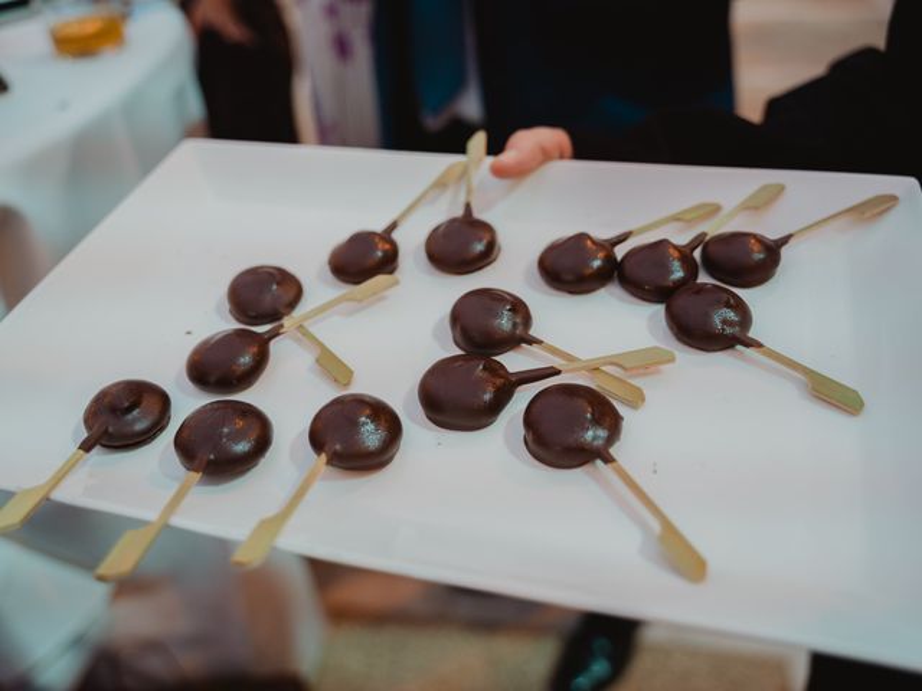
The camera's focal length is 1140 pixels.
Q: What's the depth of the chocolate dessert on stick at (x=481, y=387) in this frame, in m?
A: ~0.501 meters
